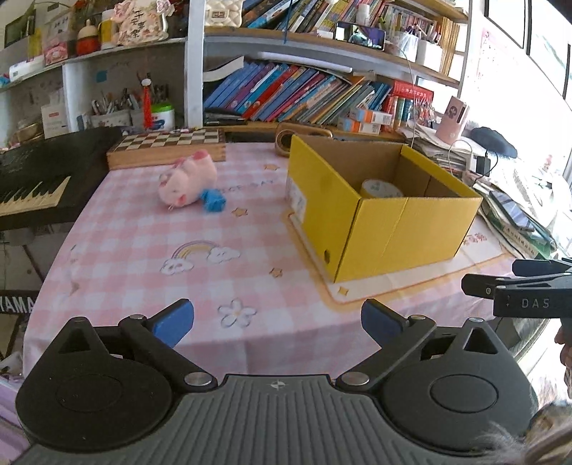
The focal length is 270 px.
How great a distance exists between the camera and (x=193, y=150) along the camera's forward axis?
562 mm

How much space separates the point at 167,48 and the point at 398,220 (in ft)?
3.067

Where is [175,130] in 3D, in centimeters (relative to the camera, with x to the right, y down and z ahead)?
(-26.4, -28.3, 62.8)

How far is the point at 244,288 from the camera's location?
304mm

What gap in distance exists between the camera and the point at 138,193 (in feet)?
1.494

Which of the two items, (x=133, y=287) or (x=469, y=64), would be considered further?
(x=469, y=64)

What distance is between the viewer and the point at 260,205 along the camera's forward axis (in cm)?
45.4

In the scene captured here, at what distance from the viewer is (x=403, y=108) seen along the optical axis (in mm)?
845

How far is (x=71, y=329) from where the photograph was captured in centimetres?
7.0

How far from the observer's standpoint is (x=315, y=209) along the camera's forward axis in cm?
35.2

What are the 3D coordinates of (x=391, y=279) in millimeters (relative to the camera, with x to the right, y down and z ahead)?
(155, 55, 334)

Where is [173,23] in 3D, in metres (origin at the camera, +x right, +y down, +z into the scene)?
(-0.278, -0.579, 0.507)

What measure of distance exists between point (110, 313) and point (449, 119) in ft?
3.280

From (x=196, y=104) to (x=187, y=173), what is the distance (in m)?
0.350

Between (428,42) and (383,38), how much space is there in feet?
0.627

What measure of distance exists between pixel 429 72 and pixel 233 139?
28.74 inches

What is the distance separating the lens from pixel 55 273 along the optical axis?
0.907 ft

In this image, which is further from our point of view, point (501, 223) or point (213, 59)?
point (213, 59)

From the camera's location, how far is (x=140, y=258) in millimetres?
323

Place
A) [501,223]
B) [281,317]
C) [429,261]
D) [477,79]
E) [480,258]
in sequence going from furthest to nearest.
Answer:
[477,79] > [501,223] > [480,258] > [429,261] > [281,317]

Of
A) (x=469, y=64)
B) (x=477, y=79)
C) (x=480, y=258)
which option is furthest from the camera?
(x=477, y=79)

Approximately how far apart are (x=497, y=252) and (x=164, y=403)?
60.6 centimetres

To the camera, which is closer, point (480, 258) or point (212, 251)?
point (212, 251)
